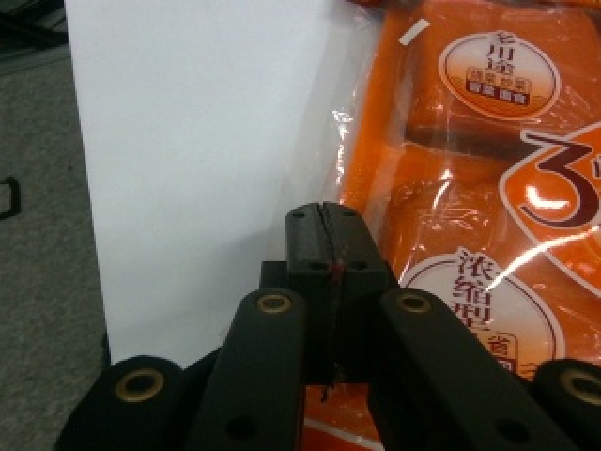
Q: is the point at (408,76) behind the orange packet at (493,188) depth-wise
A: Yes.
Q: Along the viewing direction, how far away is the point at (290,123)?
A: 144 mm.
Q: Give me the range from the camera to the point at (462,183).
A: 104 mm.
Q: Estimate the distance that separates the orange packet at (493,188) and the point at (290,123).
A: 71 mm.
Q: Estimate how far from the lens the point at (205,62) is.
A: 158 mm.
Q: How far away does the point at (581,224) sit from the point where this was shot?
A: 101 mm.
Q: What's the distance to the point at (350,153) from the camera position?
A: 132 mm.
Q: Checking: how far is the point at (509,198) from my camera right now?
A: 103 mm.
